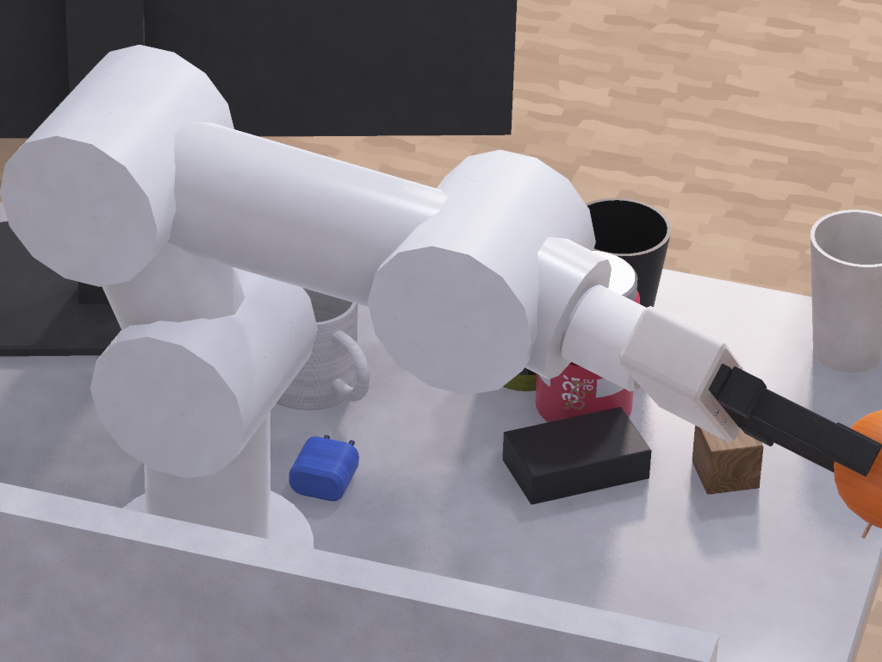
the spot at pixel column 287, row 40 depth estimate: 8.3 ft.
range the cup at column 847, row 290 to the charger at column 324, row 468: 1.4 ft.
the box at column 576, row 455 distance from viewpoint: 8.1 ft.
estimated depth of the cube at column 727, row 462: 8.1 ft.
